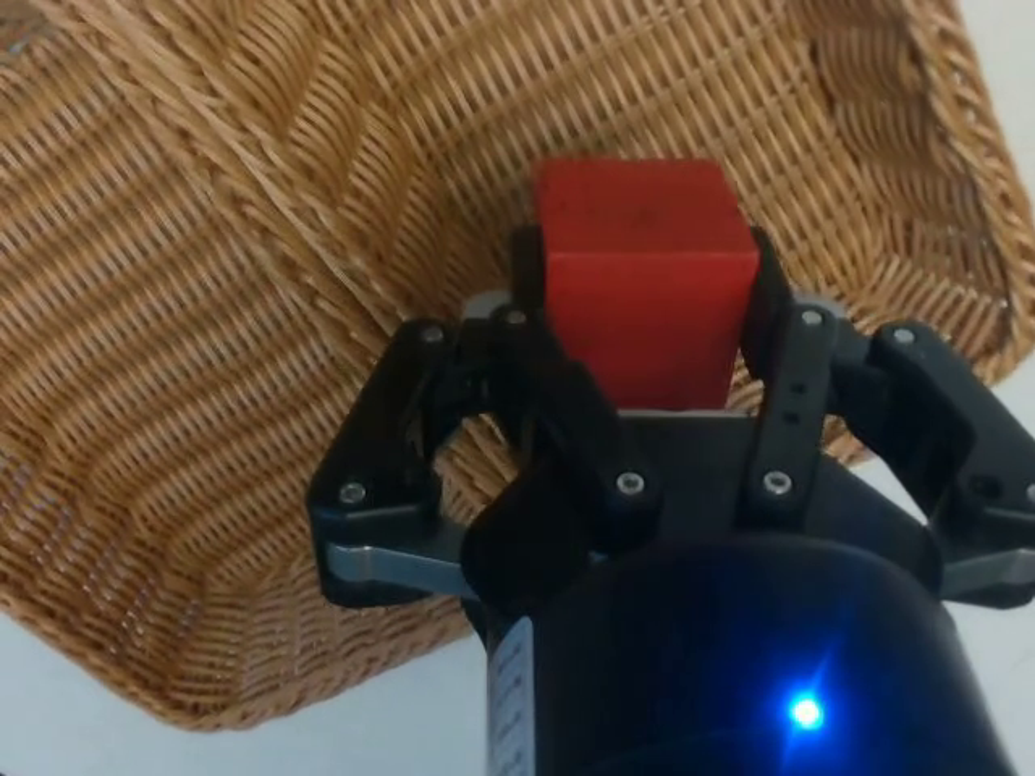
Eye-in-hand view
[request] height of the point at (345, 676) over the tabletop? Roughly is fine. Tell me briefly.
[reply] It's 62 millimeters up.
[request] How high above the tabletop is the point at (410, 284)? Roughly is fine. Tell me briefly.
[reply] It's 51 millimeters up.
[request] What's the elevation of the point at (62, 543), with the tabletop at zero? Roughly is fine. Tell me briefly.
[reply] It's 30 millimeters up.
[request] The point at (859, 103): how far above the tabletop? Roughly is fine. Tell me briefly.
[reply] Its height is 21 millimeters.
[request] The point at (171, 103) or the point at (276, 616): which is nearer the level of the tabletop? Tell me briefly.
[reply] It's the point at (276, 616).
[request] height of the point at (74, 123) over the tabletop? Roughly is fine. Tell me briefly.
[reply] It's 0 millimeters up.
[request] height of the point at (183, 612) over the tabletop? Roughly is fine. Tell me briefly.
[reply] Its height is 23 millimeters.
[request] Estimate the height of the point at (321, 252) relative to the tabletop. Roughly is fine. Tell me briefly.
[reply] Its height is 59 millimeters.
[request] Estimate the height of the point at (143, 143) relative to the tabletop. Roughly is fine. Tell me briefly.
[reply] It's 0 millimeters up.
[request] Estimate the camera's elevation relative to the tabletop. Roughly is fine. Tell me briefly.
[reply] The camera is at 324 millimeters.
